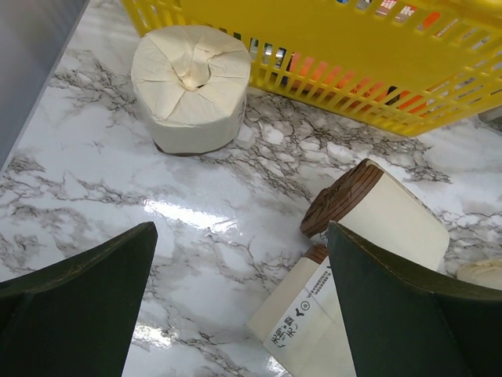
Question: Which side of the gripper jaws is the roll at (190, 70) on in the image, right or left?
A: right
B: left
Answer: B

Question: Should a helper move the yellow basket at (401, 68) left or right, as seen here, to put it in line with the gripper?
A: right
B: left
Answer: B

